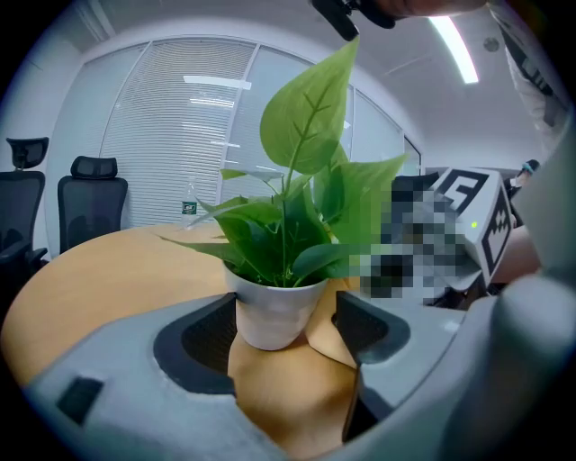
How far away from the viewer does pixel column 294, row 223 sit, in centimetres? Close to 9.3 centimetres.
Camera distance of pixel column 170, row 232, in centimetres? Approximately 43.4 centimetres.
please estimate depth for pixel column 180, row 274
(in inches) Looks like 8.6 inches.
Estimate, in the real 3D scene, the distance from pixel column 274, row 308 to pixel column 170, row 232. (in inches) Looks like 22.6 inches.
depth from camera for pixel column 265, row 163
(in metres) 0.934 metres.
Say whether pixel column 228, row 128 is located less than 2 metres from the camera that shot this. Yes.
